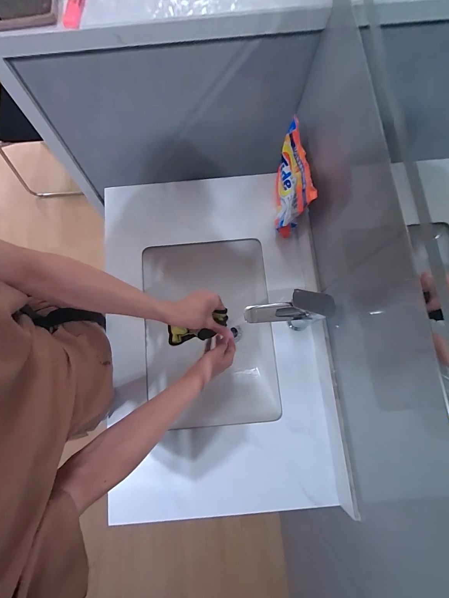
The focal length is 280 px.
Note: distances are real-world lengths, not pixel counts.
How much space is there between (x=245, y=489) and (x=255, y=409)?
16.4cm

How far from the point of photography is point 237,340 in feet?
2.546

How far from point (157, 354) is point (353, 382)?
0.513 metres

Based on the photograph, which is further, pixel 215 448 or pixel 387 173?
pixel 387 173

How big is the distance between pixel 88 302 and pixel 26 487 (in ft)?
0.876

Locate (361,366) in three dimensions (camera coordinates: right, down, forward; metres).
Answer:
(0.348, 0.179, 0.713)

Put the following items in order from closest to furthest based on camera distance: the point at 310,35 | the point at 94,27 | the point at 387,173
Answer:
1. the point at 94,27
2. the point at 310,35
3. the point at 387,173

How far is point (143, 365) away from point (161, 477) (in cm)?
24.4

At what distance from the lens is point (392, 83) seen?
26.64 inches

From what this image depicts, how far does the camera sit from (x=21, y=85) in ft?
1.781

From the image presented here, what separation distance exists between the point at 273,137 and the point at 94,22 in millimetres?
444

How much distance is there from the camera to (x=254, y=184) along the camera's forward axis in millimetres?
725

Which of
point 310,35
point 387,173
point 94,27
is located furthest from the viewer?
point 387,173

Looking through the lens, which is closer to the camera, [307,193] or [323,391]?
[307,193]

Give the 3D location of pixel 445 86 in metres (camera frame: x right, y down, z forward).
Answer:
(0.512, -0.487, 0.702)

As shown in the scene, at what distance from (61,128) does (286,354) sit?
2.398 ft

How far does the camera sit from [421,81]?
0.685 metres

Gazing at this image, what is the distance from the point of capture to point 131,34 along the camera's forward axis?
0.482m

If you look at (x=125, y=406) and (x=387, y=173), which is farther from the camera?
(x=387, y=173)

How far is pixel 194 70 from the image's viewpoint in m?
0.563

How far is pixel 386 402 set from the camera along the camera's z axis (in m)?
0.659

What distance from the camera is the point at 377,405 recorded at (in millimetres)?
668

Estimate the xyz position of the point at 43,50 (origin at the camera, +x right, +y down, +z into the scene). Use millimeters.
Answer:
(-313, -422, 487)
